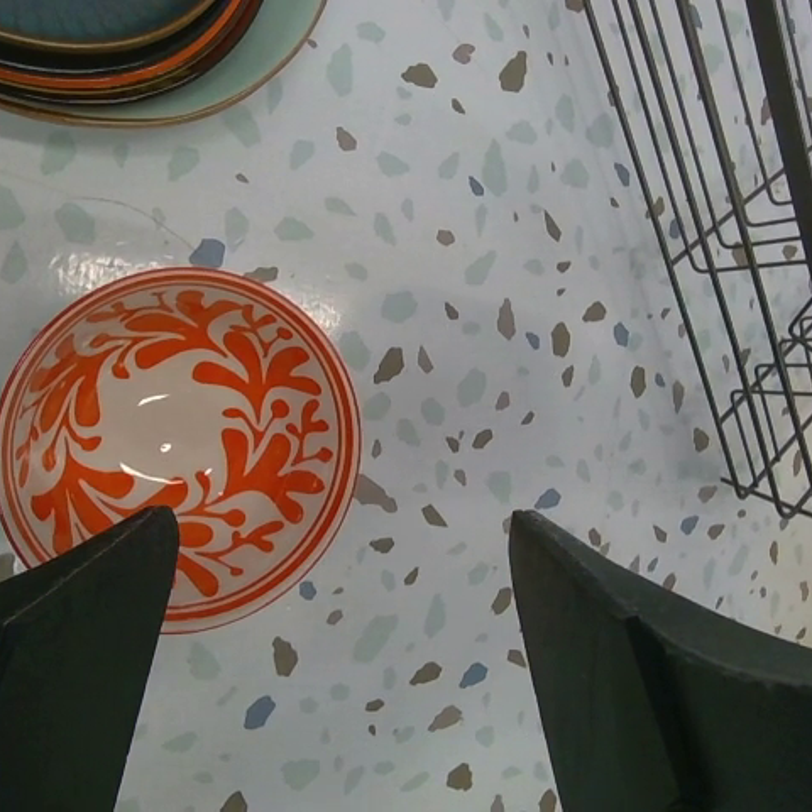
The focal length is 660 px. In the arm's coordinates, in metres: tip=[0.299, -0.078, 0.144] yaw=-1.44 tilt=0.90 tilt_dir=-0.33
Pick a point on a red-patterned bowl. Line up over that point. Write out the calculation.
Red-patterned bowl: at (171, 444)
Going straight down, the gripper lands at: (198, 457)
Offset right in the picture ≈ -0.010 m
Offset up in the picture ≈ 0.005 m
Picture right, in the arm's axes = (cos(yaw), sin(yaw)) = (cos(-1.44), sin(-1.44)) = (0.130, -0.991)
Picture up, in the arm's axes = (-sin(yaw), cos(yaw)) = (0.991, 0.130)
Move = offset right × picture right + offset up × picture up = -0.010 × (0.130, -0.991) + 0.005 × (0.991, 0.130) = (0.004, 0.011) m
Target = tip + move = (0.299, -0.078) + (0.004, 0.011) = (0.303, -0.067) m
Distance to move = √(0.004² + 0.011²) = 0.012 m
Lined up before the move (within 0.02 m)? 0.012 < 0.02, so yes
